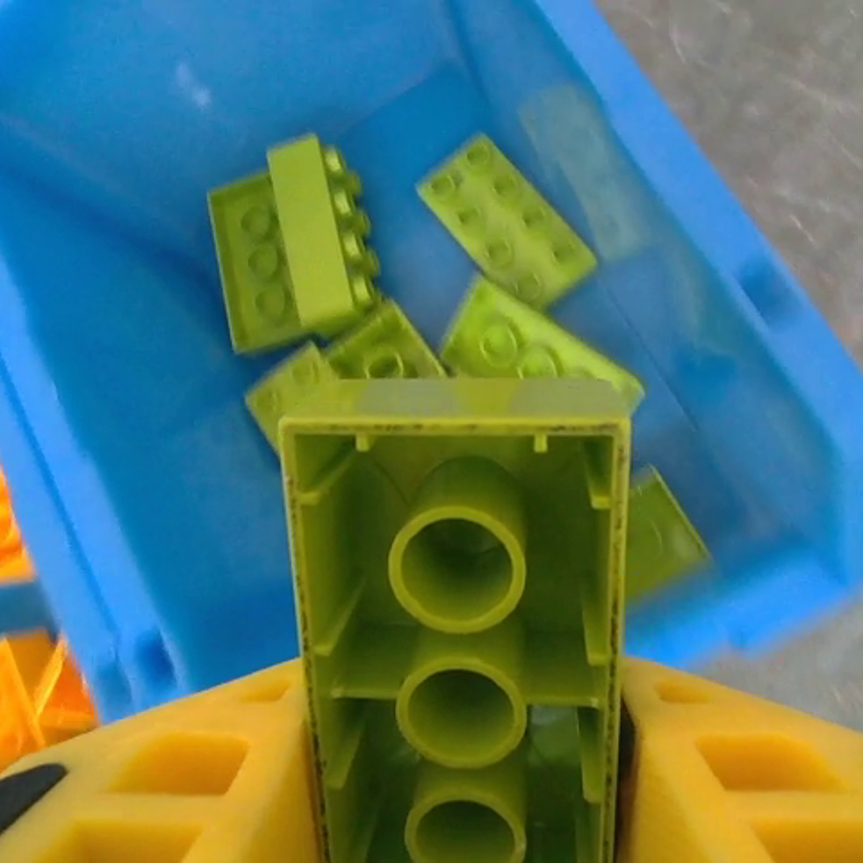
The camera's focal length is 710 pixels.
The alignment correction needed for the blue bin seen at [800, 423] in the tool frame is 6cm right and 1cm up.
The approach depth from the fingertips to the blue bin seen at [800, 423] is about 5cm.
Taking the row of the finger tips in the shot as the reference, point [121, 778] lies below it.
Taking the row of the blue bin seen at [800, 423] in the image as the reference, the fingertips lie below it.
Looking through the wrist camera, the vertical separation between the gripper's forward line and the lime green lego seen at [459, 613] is 2cm up.
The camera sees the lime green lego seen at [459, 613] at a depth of 7cm.
